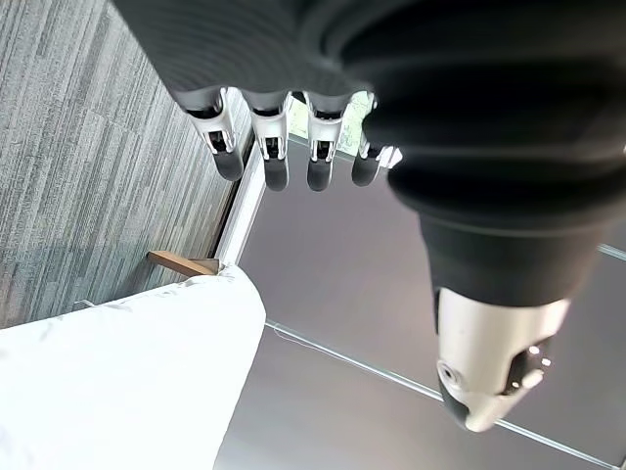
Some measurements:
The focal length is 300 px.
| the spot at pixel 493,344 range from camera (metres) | 0.101 |
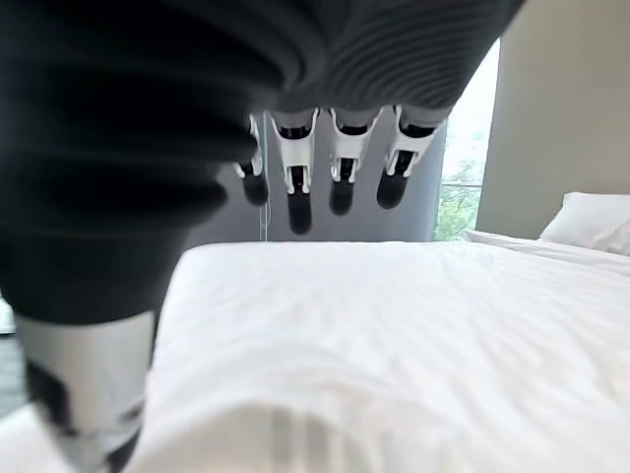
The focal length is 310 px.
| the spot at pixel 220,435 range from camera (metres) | 0.191 |
